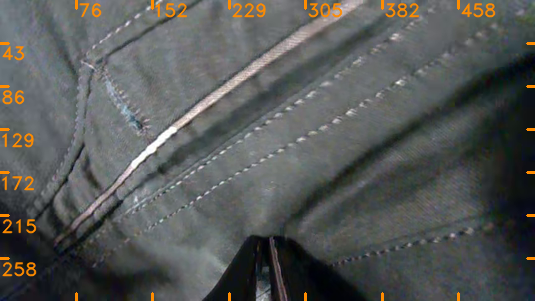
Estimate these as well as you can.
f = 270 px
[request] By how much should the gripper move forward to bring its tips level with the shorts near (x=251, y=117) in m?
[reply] 0.015m.
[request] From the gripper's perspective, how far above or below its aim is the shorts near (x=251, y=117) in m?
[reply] 0.043m up.
